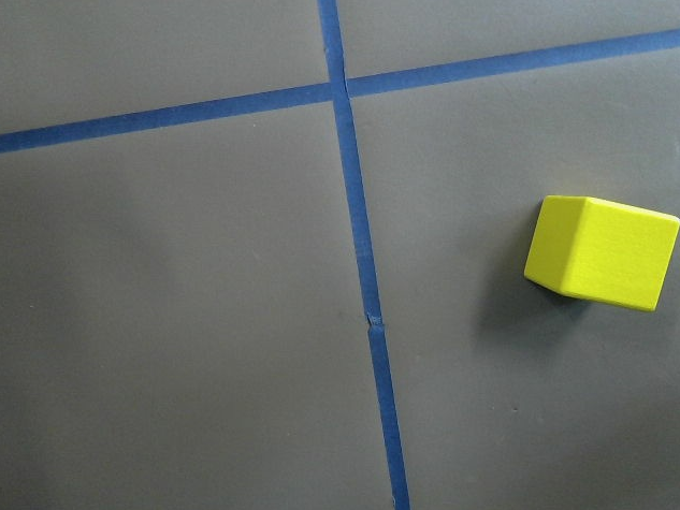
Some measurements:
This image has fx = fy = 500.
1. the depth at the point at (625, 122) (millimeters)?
281 millimeters
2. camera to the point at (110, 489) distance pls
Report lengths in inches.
12.0 inches
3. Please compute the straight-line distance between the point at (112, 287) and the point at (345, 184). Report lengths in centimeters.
14.6 centimeters
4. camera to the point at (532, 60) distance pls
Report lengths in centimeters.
27.5 centimeters
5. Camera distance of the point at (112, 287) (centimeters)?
28.7 centimeters
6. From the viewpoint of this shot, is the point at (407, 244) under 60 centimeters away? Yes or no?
yes
